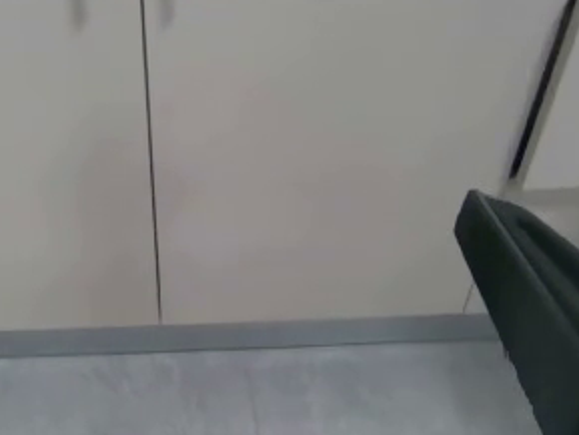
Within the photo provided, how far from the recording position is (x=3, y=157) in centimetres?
67.1

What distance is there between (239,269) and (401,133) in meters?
0.26

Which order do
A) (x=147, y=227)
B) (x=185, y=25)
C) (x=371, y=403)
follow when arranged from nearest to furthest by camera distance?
(x=185, y=25)
(x=147, y=227)
(x=371, y=403)

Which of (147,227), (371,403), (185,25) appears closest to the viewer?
(185,25)

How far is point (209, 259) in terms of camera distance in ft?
2.70

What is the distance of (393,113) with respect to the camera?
2.419 ft

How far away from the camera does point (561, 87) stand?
0.76 m

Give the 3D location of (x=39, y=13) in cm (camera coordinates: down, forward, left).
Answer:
(-19.5, 59.1, 23.8)

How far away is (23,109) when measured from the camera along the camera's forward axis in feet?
2.11

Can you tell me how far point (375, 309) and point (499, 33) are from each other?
0.40 m

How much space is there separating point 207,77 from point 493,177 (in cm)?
36.6

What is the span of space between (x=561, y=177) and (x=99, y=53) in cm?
56.4

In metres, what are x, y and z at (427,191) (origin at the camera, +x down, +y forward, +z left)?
(-0.030, 0.813, -0.158)

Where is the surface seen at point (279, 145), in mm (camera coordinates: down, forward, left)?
(-80, 735, 15)

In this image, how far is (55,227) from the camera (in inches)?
29.29

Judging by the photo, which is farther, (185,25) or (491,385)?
(491,385)

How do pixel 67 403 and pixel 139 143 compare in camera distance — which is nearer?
pixel 139 143

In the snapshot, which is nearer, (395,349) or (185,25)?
(185,25)

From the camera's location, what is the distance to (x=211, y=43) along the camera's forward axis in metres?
0.65

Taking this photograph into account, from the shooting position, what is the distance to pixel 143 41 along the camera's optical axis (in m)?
0.63

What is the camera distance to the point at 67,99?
2.131ft

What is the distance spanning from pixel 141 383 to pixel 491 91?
598 mm

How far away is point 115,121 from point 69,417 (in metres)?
0.44
